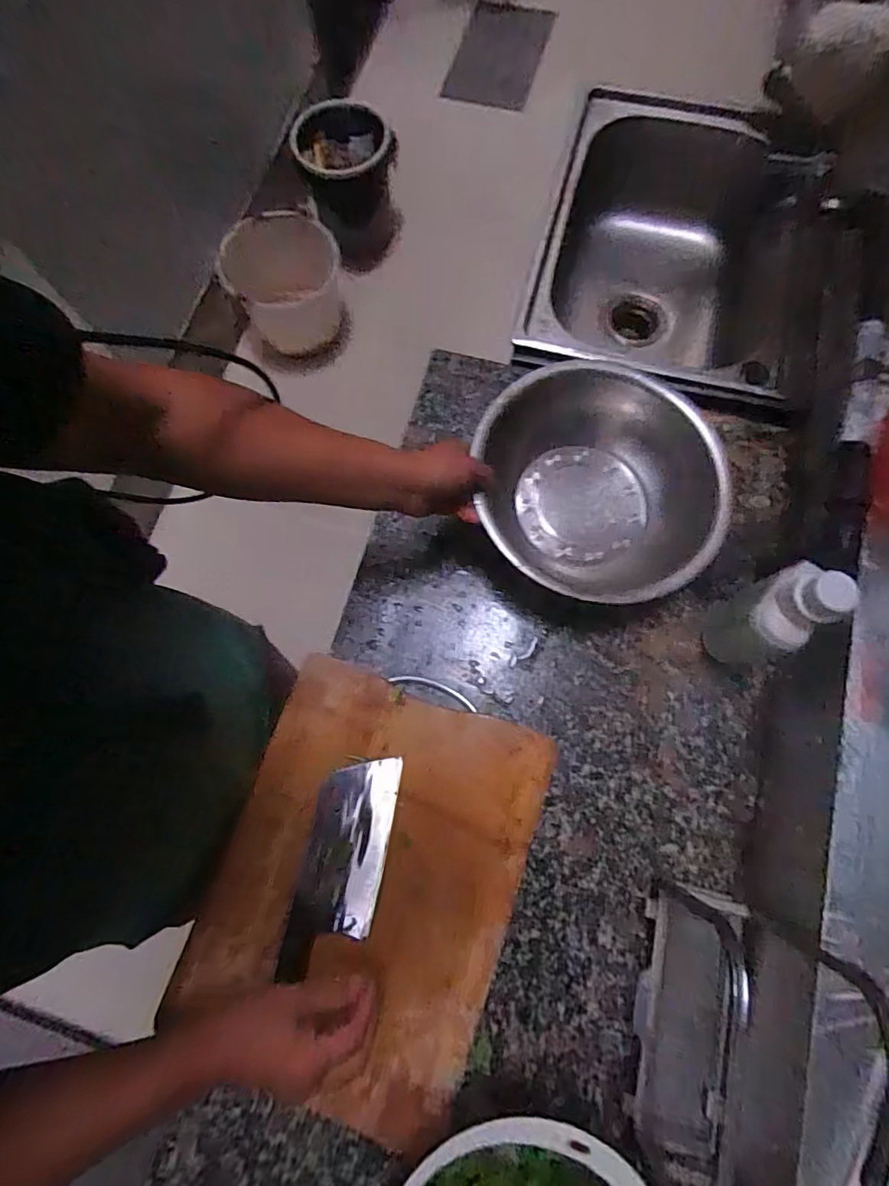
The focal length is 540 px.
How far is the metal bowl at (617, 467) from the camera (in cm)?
60.9
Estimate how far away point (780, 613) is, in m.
0.496
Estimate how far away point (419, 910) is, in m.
0.533
